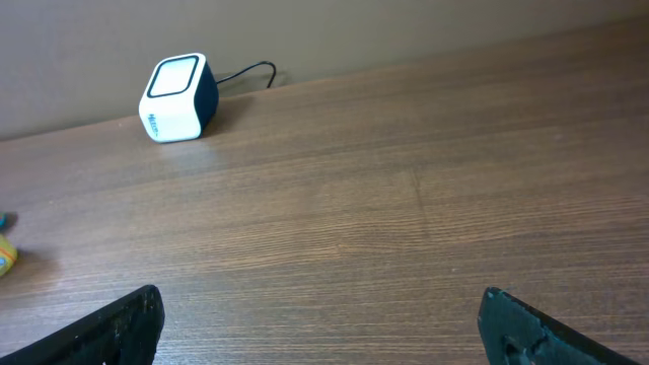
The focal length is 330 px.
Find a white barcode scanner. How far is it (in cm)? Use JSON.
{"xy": [178, 101], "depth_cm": 45.4}
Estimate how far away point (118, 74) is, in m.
0.58
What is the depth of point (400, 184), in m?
0.32
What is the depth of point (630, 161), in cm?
28.5
